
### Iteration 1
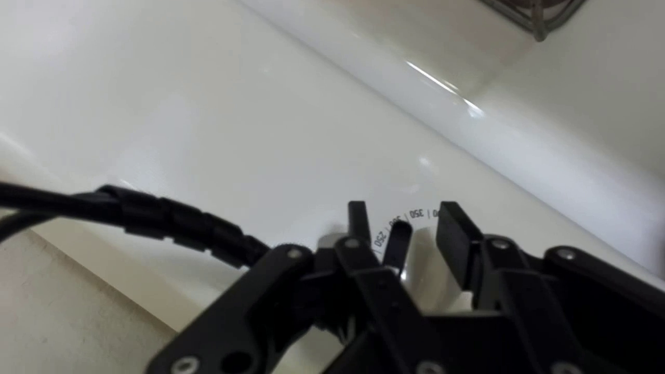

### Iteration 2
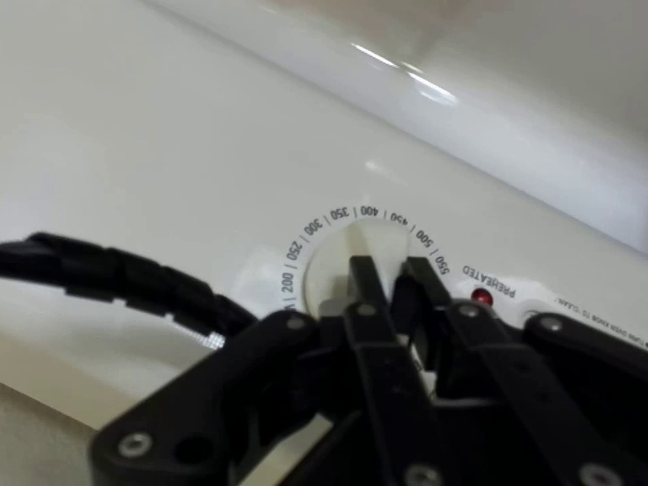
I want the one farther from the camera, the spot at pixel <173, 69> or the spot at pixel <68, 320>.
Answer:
The spot at pixel <173, 69>
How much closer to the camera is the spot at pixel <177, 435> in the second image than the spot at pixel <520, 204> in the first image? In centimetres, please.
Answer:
12.9 cm
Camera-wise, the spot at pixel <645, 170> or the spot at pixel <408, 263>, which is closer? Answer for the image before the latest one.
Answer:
The spot at pixel <408, 263>
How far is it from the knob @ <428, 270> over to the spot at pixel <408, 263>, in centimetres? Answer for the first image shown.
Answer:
1.0 cm
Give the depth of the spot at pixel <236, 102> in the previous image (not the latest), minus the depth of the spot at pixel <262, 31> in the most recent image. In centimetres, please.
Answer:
-12.5 cm
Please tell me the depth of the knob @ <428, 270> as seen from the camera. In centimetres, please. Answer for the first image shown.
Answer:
18.5 cm
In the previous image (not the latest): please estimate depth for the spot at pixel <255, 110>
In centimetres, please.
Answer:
20.2 cm
